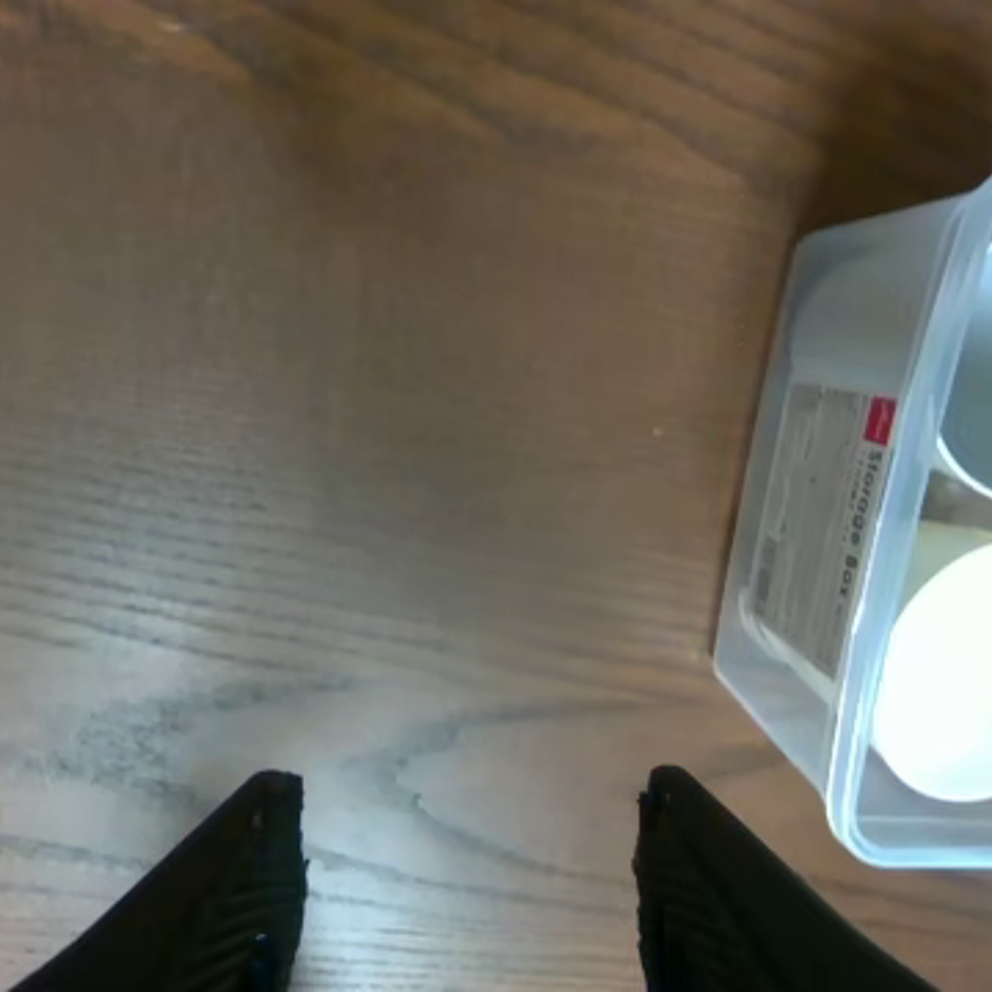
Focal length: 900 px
> depth of the container at pixel (x=792, y=552)
(in metres) Answer in a sentence.
That's 0.274 m.
> Sideways, where's the container at pixel (x=792, y=552) compared to the fingertips, in metres? Tell me briefly.
Probably 0.105 m to the right.
